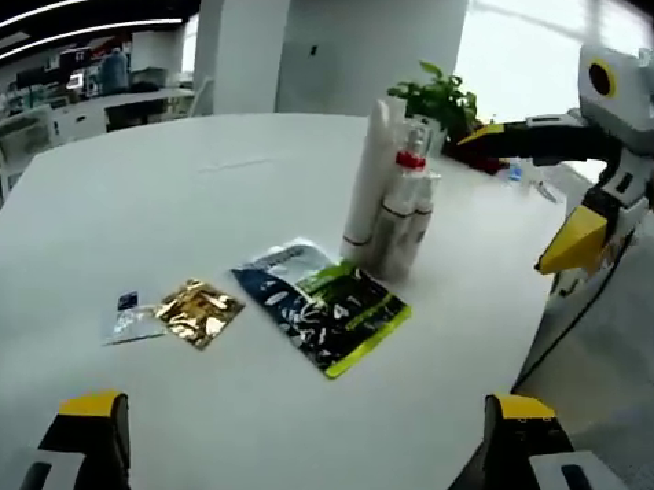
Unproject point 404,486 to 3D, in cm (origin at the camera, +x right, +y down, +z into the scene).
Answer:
(5.6, 15.8, 13.8)

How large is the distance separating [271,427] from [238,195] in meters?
0.35

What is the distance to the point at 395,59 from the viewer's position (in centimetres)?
239.1

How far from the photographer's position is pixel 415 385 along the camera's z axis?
211mm

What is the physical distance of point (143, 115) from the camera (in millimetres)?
2496

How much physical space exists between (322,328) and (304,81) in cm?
358.6

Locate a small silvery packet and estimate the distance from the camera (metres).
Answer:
(131, 321), 0.206 metres

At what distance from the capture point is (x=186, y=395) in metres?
0.17

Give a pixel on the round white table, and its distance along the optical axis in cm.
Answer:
(205, 391), 17.4 cm

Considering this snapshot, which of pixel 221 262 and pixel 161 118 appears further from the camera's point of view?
pixel 161 118

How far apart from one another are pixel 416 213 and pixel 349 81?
3.06 metres

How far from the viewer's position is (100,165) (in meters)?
0.49

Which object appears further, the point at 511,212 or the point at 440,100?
the point at 440,100

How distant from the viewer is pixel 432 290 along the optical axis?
0.32m

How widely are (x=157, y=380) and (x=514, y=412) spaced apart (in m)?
0.22

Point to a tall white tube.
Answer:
(367, 175)

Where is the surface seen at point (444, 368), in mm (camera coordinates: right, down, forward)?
(107, 108, 229)

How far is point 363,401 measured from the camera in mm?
193

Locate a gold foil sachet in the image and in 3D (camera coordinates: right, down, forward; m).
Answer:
[195, 310], at (-0.116, 0.057, 0.234)

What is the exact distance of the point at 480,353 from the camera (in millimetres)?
248

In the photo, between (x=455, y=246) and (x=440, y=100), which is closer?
(x=455, y=246)

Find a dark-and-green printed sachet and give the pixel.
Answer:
(322, 304)
